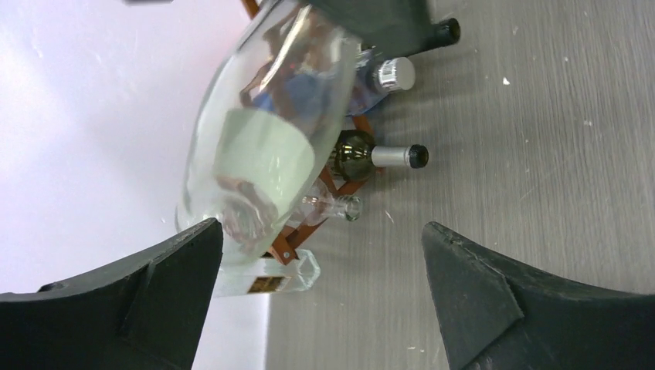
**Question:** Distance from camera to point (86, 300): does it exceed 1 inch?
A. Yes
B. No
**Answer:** A

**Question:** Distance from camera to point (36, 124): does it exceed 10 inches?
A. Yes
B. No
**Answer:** A

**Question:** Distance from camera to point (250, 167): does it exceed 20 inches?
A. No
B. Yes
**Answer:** A

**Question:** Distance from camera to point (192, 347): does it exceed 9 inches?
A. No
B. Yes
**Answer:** A

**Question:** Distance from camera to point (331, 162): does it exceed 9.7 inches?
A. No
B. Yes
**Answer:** B

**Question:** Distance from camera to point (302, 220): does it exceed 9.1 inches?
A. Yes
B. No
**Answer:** A

